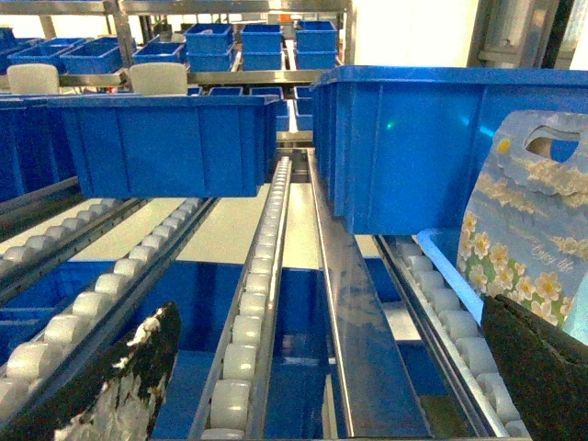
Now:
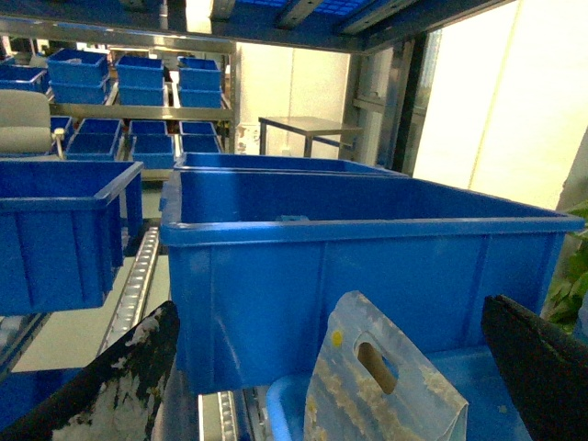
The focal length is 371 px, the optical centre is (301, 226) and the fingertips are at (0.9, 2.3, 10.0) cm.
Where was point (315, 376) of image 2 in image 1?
[475, 193]
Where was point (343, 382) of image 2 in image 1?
[509, 180]
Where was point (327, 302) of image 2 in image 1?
[480, 152]
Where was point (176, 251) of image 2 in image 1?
[346, 92]
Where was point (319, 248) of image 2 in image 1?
[477, 96]
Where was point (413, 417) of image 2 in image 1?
out of view
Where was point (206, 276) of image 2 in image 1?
[372, 116]
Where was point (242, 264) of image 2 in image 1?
[405, 106]
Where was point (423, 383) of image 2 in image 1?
out of view
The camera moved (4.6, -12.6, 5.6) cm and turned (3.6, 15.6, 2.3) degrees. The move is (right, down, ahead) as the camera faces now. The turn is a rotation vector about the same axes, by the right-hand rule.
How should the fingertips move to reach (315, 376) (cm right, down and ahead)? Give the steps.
Match in image 1: (475, 193)
Lens distortion: small
Corrected for the turn = (475, 193) rotated by (-3.6, -15.6, -2.3) degrees = (362, 214)
Disparity in y = 214 − 376 = -162 px
Pixels from centre = 214 − 226 = -12 px
Depth = (focal length × move down − pixels from centre × move ahead) ÷ disparity = (371 × (-12.6) − (-12) × 5.6) ÷ (-162) = (-4674.6 − (-67.2)) ÷ (-162) = -4607.4 ÷ (-162) = 28.4 cm
Right of the camera = (x − centre x) × depth ÷ focal length = (315 − 301) × 28.4 ÷ 371 = 1.1 cm
Down from the camera = (y − centre y) × depth ÷ focal length = (376 − 226) × 28.4 ÷ 371 = 11.5 cm
From the fingertips = (right, down, depth) − fingertips = (1.1, 11.5, 28.4) − (0.9, 2.3, 10.0) = (0.2, 9.2, 18.4) cm
Between the fingers? no
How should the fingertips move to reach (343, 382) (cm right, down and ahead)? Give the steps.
Match in image 1: (509, 180)
Lens distortion: small
Corrected for the turn = (509, 180) rotated by (-3.6, -15.6, -2.3) degrees = (389, 202)
Disparity in y = 202 − 382 = -180 px
Pixels from centre = 202 − 226 = -24 px
Depth = (focal length × move down − pixels from centre × move ahead) ÷ disparity = (371 × (-12.6) − (-24) × 5.6) ÷ (-180) = (-4674.6 − (-134.4)) ÷ (-180) = -4540.2 ÷ (-180) = 25.2 cm
Right of the camera = (x − centre x) × depth ÷ focal length = (343 − 301) × 25.2 ÷ 371 = 2.9 cm
Down from the camera = (y − centre y) × depth ÷ focal length = (382 − 226) × 25.2 ÷ 371 = 10.6 cm
From the fingertips = (right, down, depth) − fingertips = (2.9, 10.6, 25.2) − (0.9, 2.3, 10.0) = (2.0, 8.3, 15.2) cm
Between the fingers? no
